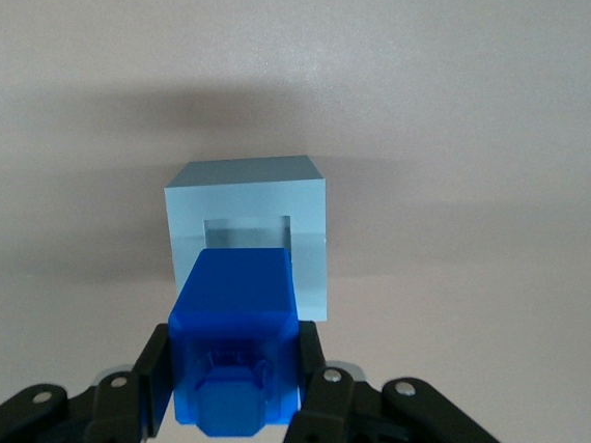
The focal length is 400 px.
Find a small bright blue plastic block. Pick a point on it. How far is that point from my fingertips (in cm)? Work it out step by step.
Where the fingertips would meet: pixel (238, 332), depth ≈ 15.5 cm
Small bright blue plastic block: pixel (232, 319), depth ≈ 13.7 cm
Forward = object depth - fingertip depth = 13.7 - 15.5 = -1.8 cm
Right of the fingertips ≈ -0.1 cm
Down from the fingertips ≈ -1.1 cm
Total distance = √(forward² + right² + down²) = √((-1.8)² + (-0.1)² + (-1.1)²) = 2.1 cm
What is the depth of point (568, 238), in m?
0.315
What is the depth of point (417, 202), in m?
0.307
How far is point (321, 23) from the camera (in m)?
0.278
